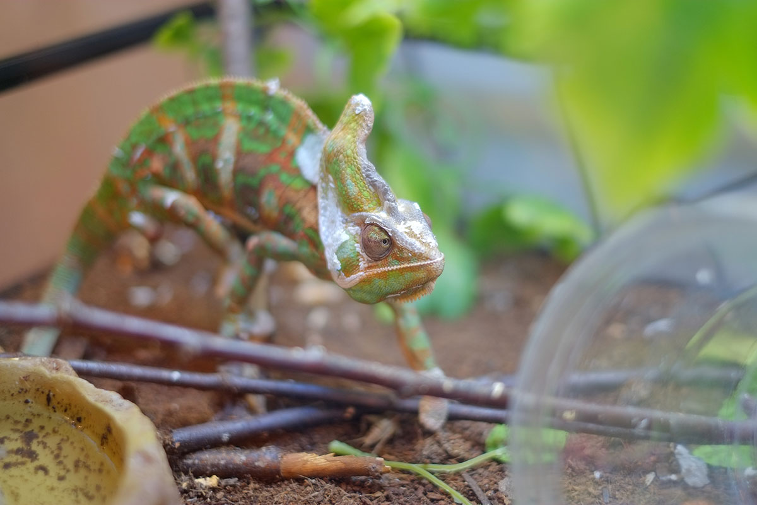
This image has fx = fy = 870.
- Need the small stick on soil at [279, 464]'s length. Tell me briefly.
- Probably 8.7 cm.
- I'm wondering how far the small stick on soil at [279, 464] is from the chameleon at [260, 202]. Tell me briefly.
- Roughly 13.6 cm.
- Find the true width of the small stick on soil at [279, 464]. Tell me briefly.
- 1.2 cm, roughly.
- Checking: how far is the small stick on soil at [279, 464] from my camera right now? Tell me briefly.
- Roughly 35.5 cm from the viewpoint.
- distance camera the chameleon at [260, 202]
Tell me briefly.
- 43.0 cm or so.
